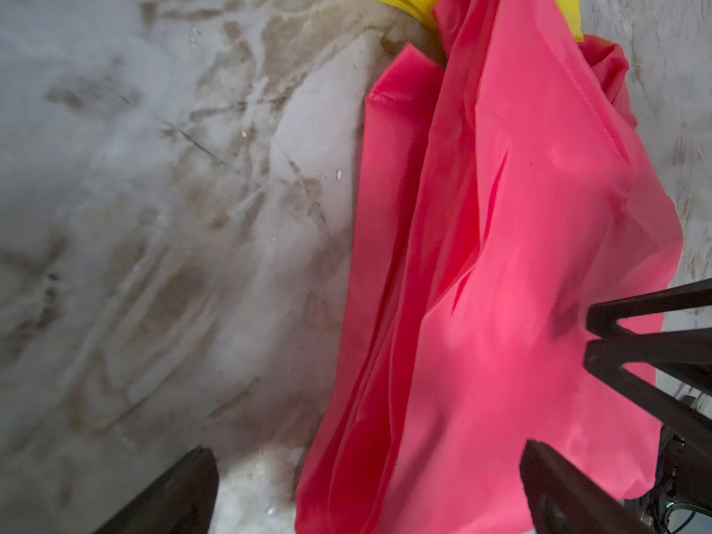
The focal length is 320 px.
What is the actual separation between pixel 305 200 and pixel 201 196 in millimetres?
34

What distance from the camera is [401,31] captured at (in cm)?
14.0

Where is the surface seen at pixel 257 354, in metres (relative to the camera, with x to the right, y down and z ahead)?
(-0.034, 0.029, 0.112)

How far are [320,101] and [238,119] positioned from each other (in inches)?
1.24

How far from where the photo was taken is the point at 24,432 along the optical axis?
83mm

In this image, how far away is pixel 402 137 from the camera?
135mm

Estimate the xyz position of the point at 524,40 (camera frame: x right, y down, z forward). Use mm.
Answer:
(63, -78, 117)

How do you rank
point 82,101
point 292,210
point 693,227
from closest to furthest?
1. point 82,101
2. point 292,210
3. point 693,227

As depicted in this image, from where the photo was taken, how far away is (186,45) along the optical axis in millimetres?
100

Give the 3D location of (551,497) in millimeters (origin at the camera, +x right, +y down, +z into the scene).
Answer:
(49, 54, 75)

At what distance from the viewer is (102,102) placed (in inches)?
3.57

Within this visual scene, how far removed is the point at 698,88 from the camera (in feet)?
1.20

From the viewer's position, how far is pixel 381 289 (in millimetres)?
132

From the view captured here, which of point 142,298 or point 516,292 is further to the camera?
point 516,292

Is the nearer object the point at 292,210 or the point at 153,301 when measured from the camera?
the point at 153,301

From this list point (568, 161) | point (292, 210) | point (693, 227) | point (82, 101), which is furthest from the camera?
point (693, 227)

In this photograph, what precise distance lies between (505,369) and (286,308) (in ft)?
0.31

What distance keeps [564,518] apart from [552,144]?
0.418 feet

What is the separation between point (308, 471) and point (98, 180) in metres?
0.11

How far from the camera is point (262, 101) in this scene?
11.2 cm

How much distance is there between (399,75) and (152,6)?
8.2cm

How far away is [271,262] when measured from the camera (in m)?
0.11

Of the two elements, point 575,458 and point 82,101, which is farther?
point 575,458
